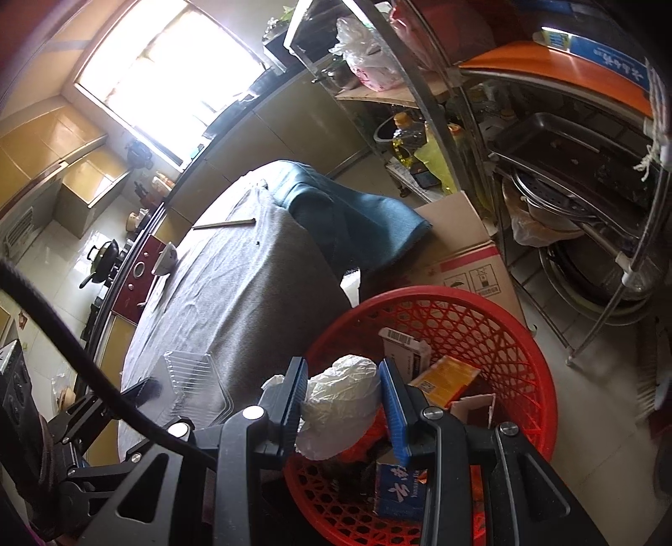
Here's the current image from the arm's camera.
The surface at (549,253) is at a depth of 18.1 inches.
From the look of it, the surface at (357,345) is 10.5 inches from the camera.
The estimated depth of the surface at (192,210) from the camera is 59.5 inches.
The surface at (284,356) is at a depth of 9.9 inches.
The camera depth at the surface at (526,378) is 6.0 inches.
The distance between the camera and the surface at (313,123) comes out to 51.2 inches.
